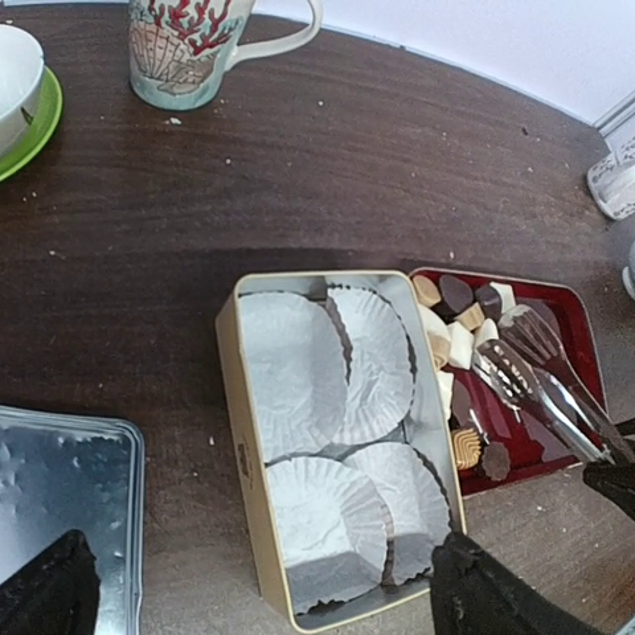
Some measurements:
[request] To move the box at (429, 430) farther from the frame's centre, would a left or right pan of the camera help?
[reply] Left.
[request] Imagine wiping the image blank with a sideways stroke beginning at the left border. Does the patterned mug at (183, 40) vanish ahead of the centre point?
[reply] Yes.
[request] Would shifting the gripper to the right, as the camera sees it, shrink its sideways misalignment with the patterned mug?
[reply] No.
